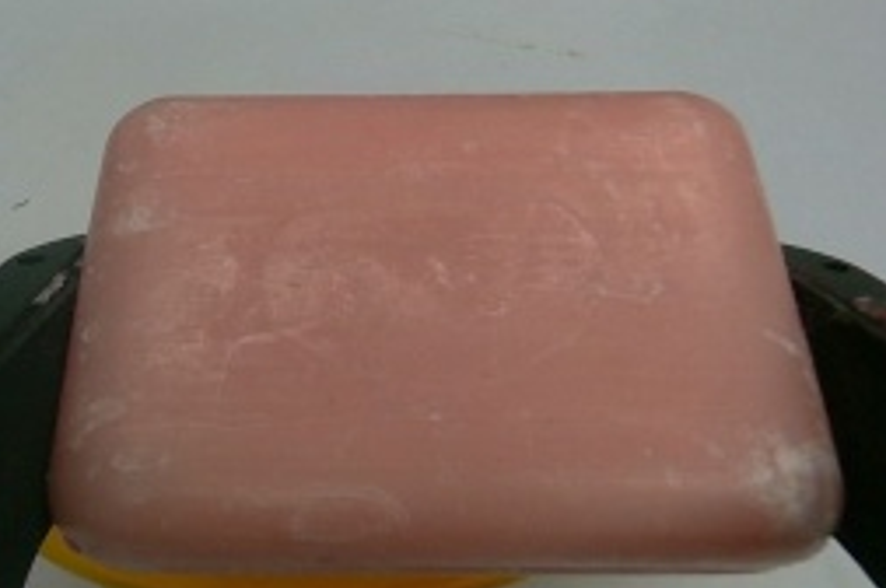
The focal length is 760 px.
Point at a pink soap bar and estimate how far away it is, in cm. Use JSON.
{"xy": [439, 348], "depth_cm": 7.3}
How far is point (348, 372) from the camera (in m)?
0.072
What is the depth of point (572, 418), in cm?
6.9
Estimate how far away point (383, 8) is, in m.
0.230
